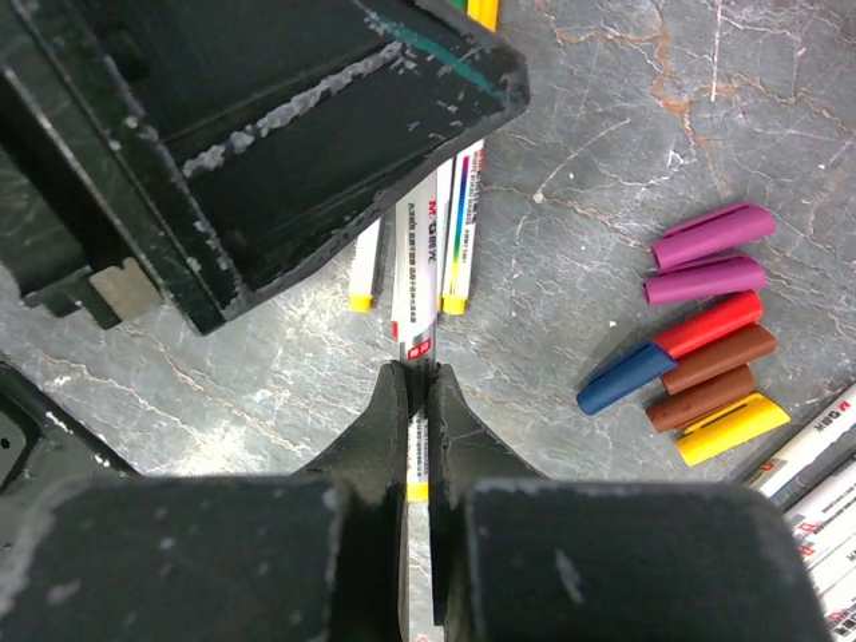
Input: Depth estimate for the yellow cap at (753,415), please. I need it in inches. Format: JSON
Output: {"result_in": 8.0}
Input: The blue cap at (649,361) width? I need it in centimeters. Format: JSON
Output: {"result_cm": 1.3}
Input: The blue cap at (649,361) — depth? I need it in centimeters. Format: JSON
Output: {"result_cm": 19.7}
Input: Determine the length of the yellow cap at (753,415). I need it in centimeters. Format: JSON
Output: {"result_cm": 4.0}
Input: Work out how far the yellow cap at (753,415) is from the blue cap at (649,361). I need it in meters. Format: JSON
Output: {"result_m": 0.049}
